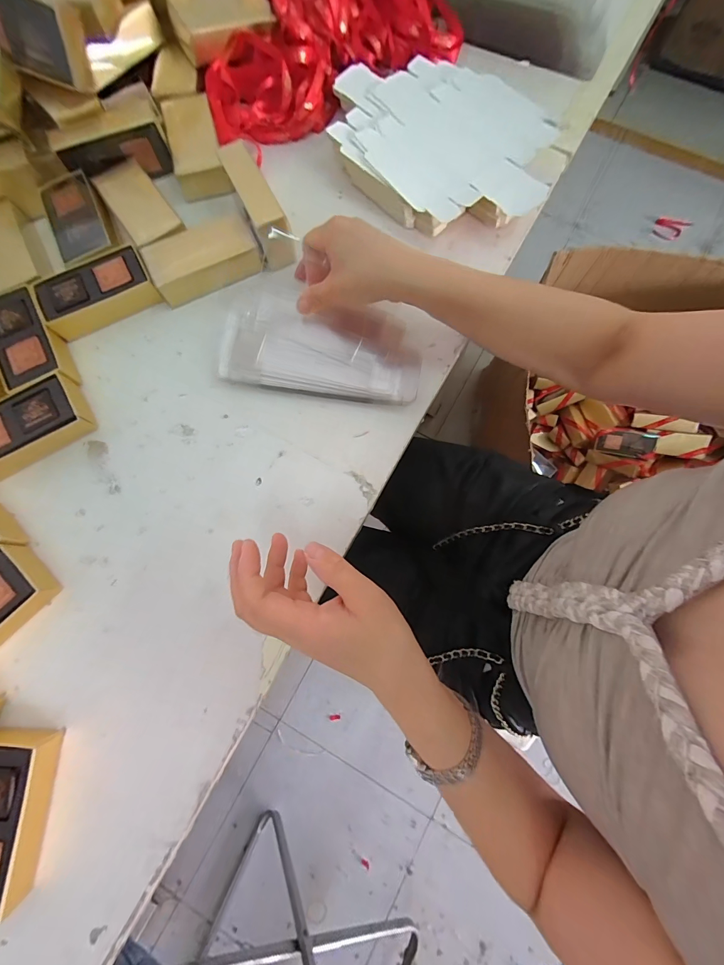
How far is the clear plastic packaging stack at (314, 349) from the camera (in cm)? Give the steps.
Edge pixels: (223, 335), (418, 365)
Physical span ≈ 20.8 cm
Apparent span = √((418 − 223)² + (365 − 335)²) = 197 px
Focal length ≈ 360 px
Distance from the camera = focal length × physical span / apparent span = 360 × 20.8 / 197 = 38.0 cm
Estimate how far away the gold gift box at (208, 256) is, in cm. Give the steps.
Edge pixels: (150, 279), (254, 237)
Physical span ≈ 12.4 cm
Apparent span = √((254 − 150)² + (279 − 237)²) = 112 px
Distance from the camera = focal length × physical span / apparent span = 360 × 12.4 / 112 = 39.9 cm
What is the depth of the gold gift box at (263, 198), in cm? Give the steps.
Edge pixels: (234, 142), (286, 267)
Physical span ≈ 14.9 cm
Apparent span = √((286 − 234)² + (267 − 142)²) = 135 px
Distance from the camera = focal length × physical span / apparent span = 360 × 14.9 / 135 = 39.7 cm
